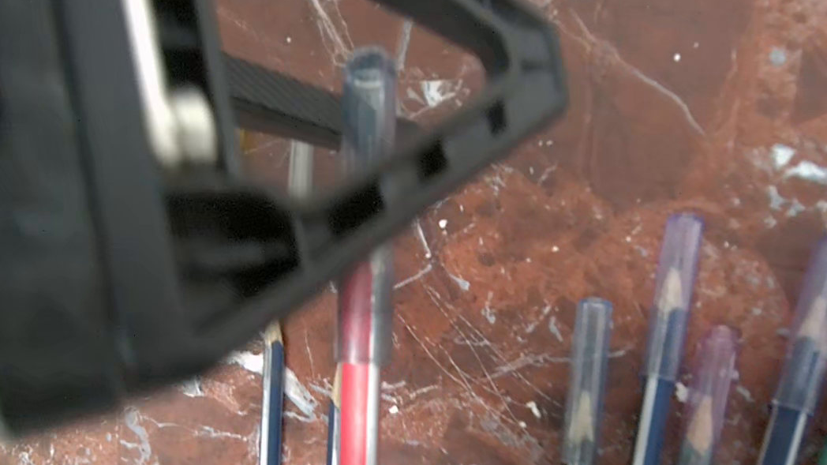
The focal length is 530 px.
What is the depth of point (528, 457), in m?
0.162
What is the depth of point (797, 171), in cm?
15.6
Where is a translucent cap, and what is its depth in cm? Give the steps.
Position in the image: (684, 228)
Opposite edges: (659, 377), (685, 214)
Size in pixels = √((685 - 659)² + (377 - 214)²) = 165 px
Actual size ≈ 4.6 cm
Distance = focal length · actual size / size in pixels = 530 · 4.6 / 165 = 14.8 cm
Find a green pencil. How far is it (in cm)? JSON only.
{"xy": [716, 356], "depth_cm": 14.7}
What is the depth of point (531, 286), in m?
0.171
